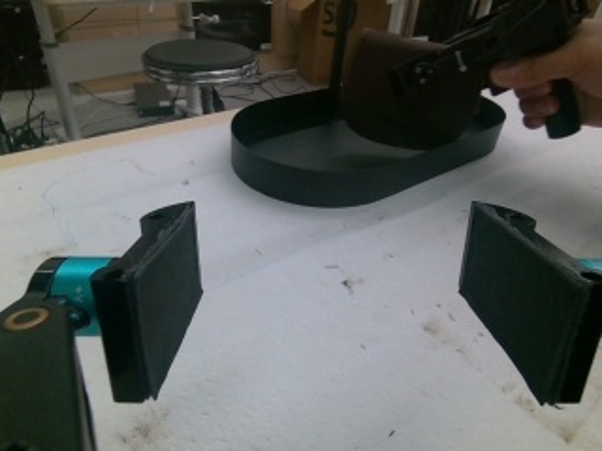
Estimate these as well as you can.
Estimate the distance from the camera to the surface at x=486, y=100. 44.0 cm
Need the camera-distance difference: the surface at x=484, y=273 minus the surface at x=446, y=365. -9.1 cm
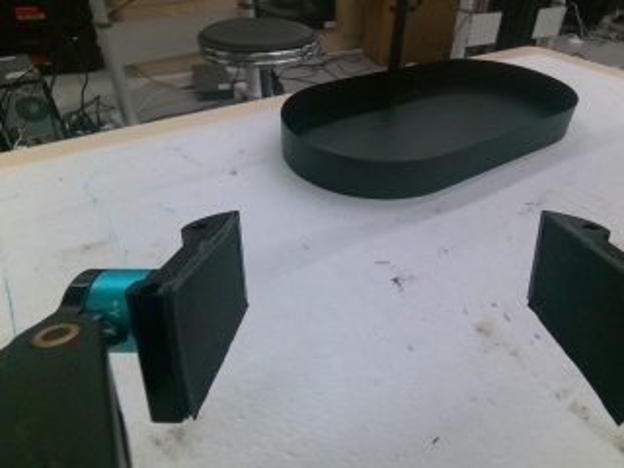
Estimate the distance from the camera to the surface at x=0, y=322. 21.4 cm
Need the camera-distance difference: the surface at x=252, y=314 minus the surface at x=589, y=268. 13.2 cm
